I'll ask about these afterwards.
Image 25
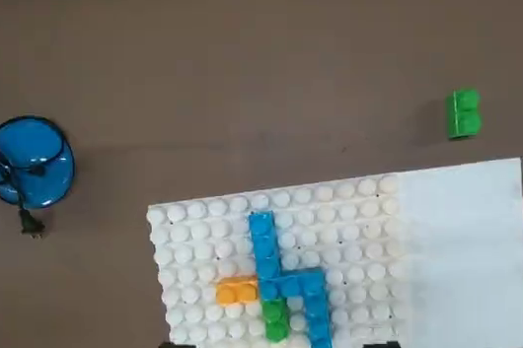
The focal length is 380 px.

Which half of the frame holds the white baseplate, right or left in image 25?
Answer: right
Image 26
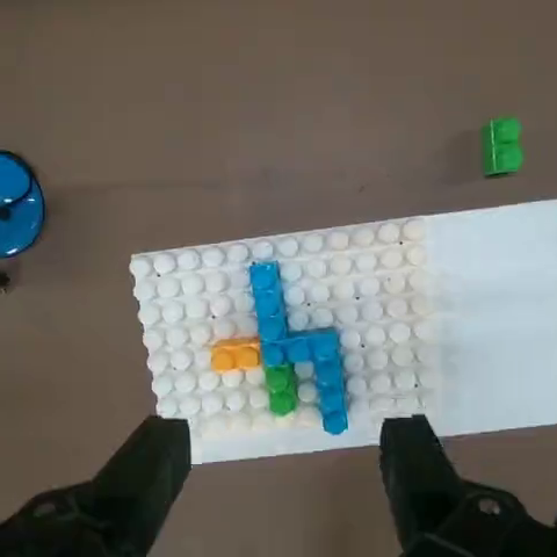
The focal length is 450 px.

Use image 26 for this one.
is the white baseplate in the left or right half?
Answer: right
